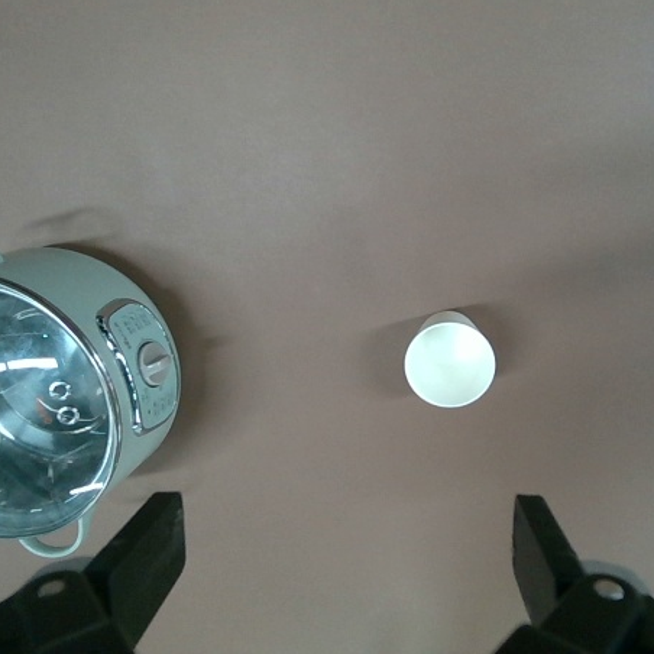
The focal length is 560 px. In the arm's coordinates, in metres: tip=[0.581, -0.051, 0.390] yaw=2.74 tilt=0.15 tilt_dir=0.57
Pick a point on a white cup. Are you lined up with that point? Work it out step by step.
White cup: at (447, 358)
Where the gripper would land: (407, 290)
Gap right in the picture ≈ 0.038 m
Gap up in the picture ≈ -0.046 m
Picture right, in the arm's axes = (cos(yaw), sin(yaw)) = (cos(2.74), sin(2.74)) = (-0.920, 0.391)
Picture up, in the arm's axes = (-sin(yaw), cos(yaw)) = (-0.391, -0.920)
Move = gap right × picture right + gap up × picture up = 0.038 × (-0.920, 0.391) + (-0.046) × (-0.391, -0.920) = (-0.017, 0.057) m
New position = tip + move = (0.581, -0.051) + (-0.017, 0.057) = (0.564, 0.006) m
Length of the move = √((-0.017)² + 0.057²) = 0.059 m
Lined up (within 0.02 m)? 0.059 ≥ 0.02, so no
